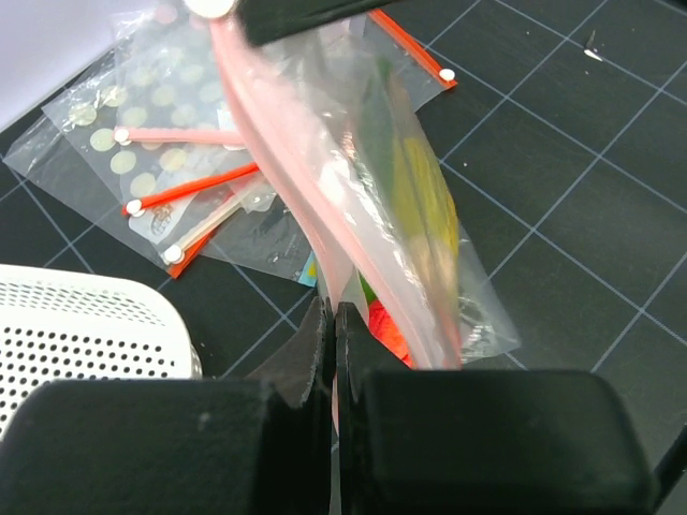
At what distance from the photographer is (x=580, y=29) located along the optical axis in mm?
452

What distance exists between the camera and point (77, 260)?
41.4 cm

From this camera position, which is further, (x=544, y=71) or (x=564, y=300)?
(x=544, y=71)

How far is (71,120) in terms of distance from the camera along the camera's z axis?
18.40 inches

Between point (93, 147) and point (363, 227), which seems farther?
point (93, 147)

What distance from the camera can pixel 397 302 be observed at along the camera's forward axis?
12.6 centimetres

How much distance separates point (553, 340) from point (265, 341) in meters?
0.241

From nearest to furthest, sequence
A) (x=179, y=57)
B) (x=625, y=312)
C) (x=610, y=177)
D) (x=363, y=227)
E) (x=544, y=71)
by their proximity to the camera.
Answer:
(x=363, y=227), (x=625, y=312), (x=610, y=177), (x=544, y=71), (x=179, y=57)

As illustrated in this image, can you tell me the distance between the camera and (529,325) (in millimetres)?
350

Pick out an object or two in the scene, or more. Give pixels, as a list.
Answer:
- zipper (295, 205)

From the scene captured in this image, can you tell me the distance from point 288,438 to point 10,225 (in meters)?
0.523

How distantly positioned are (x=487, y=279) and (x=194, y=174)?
30.3 centimetres

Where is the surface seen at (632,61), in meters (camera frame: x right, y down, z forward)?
(0.298, -0.205, 0.431)

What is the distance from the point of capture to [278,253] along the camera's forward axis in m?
0.392

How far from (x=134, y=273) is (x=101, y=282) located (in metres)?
0.097

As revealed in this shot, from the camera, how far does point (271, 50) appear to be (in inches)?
5.09

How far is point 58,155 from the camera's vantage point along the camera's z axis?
457mm

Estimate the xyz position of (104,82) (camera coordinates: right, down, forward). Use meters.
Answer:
(-0.278, -0.206, 0.483)
